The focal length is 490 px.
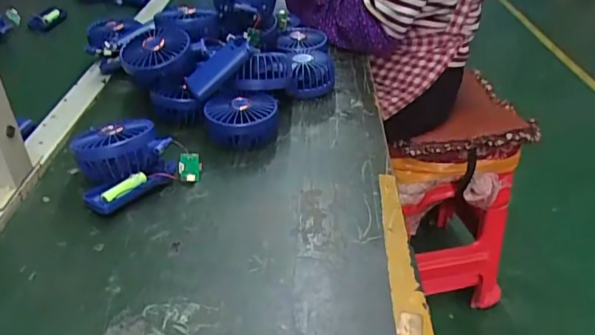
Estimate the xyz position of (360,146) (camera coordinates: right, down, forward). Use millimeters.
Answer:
(76, -25, 587)

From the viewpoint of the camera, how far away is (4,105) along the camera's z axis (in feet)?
1.557

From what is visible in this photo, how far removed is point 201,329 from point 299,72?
379 mm

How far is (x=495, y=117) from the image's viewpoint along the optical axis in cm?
108.9

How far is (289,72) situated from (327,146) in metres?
0.109

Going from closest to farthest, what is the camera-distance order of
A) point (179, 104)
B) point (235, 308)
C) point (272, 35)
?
point (235, 308) → point (179, 104) → point (272, 35)

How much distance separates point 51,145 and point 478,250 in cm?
94.8

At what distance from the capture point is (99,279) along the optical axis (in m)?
0.420

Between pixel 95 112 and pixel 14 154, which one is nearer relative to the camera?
pixel 14 154

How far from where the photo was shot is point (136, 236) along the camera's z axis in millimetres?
462

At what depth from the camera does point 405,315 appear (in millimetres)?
391

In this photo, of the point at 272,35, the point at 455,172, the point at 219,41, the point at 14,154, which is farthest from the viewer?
the point at 455,172

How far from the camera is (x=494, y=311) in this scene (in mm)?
1258

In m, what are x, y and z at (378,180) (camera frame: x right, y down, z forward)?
(0.089, 0.014, 0.533)

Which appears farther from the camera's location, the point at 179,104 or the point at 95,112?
the point at 95,112

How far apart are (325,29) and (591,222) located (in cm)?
148.5

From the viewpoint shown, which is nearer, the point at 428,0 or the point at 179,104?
the point at 179,104

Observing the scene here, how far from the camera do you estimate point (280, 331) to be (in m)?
0.378

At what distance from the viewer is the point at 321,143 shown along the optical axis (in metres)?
0.599

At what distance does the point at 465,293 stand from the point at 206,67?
0.945m

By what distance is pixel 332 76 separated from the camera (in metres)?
0.679

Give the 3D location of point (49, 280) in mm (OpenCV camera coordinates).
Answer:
(-213, 97, 419)

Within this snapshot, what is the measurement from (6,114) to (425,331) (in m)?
0.436
